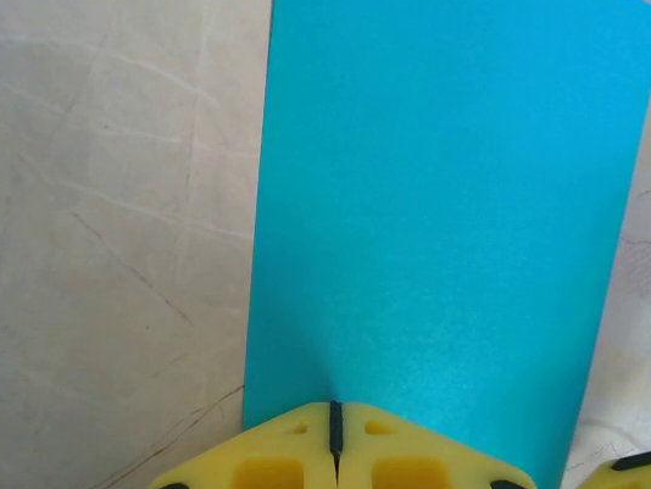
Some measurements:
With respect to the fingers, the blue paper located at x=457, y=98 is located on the right.
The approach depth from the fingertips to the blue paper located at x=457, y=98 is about 3 cm.
